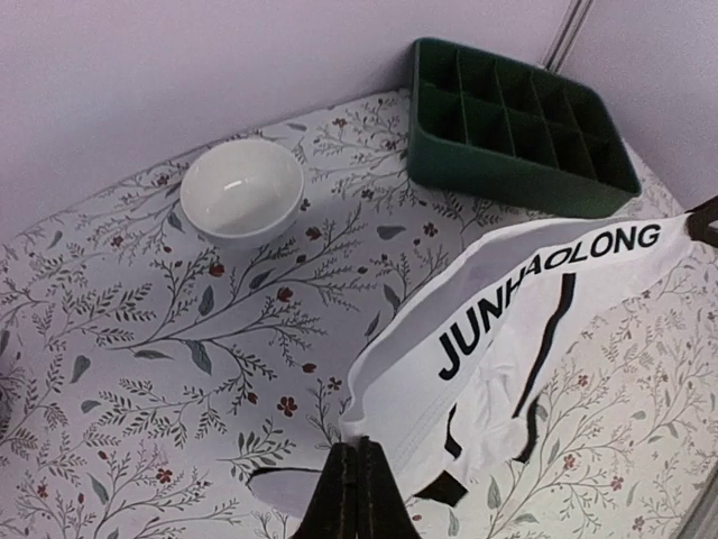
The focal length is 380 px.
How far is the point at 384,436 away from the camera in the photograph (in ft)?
0.320

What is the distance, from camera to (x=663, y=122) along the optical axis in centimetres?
51.8

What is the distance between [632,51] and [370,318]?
2.270 ft

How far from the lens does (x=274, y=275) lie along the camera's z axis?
1.203 feet

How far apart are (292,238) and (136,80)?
0.788ft

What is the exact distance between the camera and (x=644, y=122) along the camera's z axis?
1.823 feet

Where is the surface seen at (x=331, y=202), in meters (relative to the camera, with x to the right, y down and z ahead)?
(-0.027, -0.067, 0.416)

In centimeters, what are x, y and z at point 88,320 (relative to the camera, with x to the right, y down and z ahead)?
(-26.9, 5.7, 31.8)

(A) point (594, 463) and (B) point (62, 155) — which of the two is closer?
(A) point (594, 463)

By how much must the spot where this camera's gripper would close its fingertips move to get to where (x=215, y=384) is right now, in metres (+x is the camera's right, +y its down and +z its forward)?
(-0.123, 0.054, 0.215)

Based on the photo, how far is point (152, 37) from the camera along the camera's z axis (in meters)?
0.293

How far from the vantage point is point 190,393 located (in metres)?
0.302

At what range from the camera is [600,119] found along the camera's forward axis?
0.467 meters

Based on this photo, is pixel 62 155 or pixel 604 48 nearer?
pixel 62 155

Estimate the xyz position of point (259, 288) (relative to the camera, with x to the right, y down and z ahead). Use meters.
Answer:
(-0.092, 0.023, 0.358)

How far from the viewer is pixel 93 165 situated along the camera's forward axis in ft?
1.198

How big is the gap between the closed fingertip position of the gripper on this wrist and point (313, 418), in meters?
0.229

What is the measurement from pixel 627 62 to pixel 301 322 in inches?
29.05

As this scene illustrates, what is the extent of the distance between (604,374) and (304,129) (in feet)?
1.527

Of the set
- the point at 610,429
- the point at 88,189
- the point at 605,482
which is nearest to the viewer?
the point at 605,482

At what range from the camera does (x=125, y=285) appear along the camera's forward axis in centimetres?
34.1

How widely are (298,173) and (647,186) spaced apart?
583 mm

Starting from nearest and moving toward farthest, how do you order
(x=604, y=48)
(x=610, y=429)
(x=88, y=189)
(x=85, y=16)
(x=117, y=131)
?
(x=85, y=16) → (x=610, y=429) → (x=117, y=131) → (x=88, y=189) → (x=604, y=48)

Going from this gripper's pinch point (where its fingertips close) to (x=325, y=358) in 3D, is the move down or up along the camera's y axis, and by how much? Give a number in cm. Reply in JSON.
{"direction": "down", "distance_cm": 3.2}

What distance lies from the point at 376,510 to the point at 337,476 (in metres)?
0.014

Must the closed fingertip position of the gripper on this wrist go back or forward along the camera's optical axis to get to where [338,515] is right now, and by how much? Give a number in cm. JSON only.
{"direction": "back", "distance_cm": 3.3}

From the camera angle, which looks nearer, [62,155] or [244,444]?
[244,444]
